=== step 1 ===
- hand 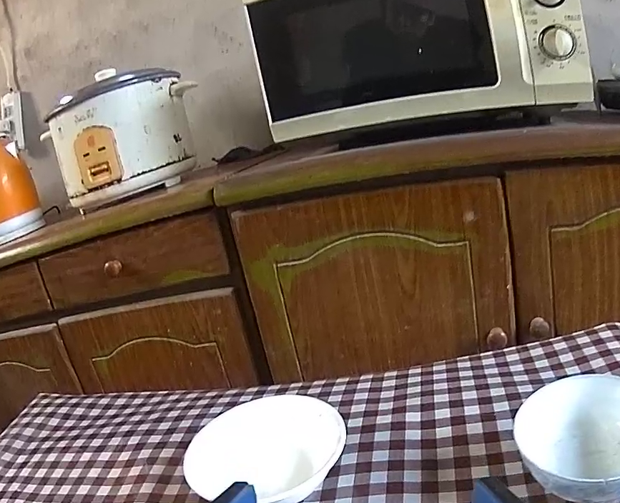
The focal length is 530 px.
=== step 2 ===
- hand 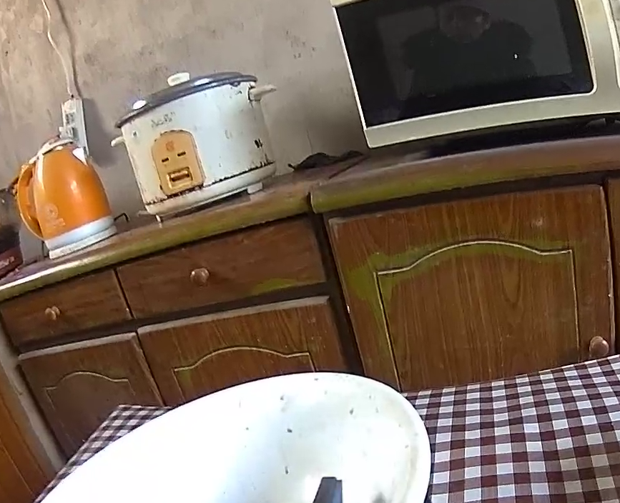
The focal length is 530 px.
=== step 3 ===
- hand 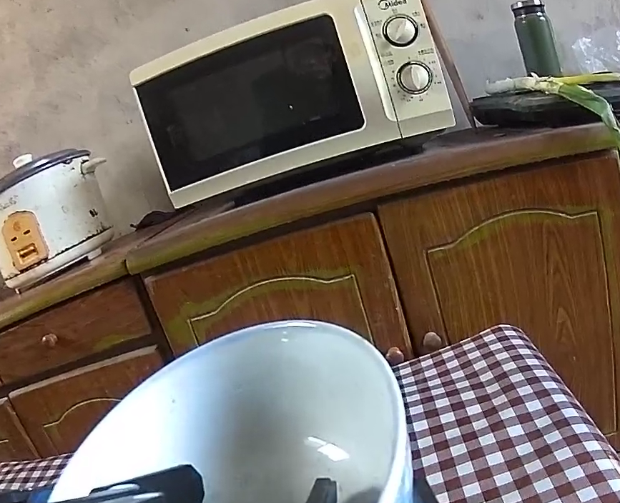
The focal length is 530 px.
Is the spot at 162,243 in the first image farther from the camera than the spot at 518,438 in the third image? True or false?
true

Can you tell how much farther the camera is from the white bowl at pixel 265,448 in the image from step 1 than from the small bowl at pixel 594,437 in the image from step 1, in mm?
104 mm

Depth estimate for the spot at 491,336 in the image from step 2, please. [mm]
679 mm

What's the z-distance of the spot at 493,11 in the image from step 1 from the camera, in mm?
624 mm

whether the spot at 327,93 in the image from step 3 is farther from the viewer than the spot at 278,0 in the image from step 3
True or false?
false

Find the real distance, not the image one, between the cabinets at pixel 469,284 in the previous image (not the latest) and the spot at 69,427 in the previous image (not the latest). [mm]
889 mm

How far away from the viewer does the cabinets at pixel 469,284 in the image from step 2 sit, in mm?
672 mm

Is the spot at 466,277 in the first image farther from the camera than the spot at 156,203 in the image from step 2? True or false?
false

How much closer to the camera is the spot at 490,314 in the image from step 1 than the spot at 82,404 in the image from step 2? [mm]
318 mm

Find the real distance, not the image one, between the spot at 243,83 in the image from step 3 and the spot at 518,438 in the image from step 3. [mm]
605 mm

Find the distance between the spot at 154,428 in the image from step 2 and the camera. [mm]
189 mm

